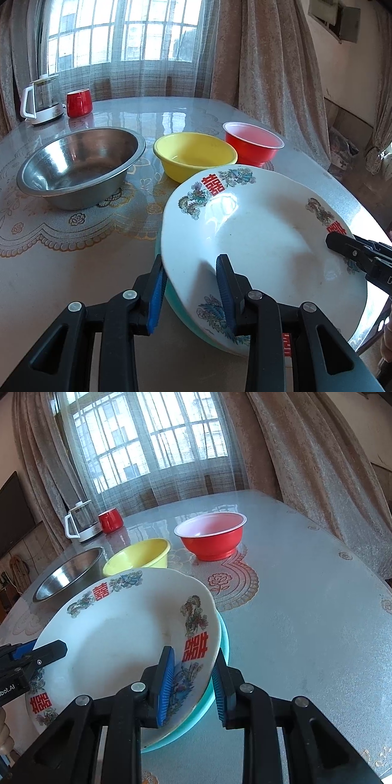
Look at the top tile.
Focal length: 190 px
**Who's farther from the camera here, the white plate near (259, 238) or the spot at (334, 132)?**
The more distant is the spot at (334, 132).

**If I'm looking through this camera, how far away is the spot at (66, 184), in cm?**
Around 22.1 centimeters.

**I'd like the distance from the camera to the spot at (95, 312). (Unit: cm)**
That's 6.2 centimeters.

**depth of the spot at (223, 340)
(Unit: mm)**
It's 71 millimeters away.

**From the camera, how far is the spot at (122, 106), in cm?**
The camera is 58.0 centimeters from the spot at (122, 106).

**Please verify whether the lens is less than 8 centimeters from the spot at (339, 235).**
No.

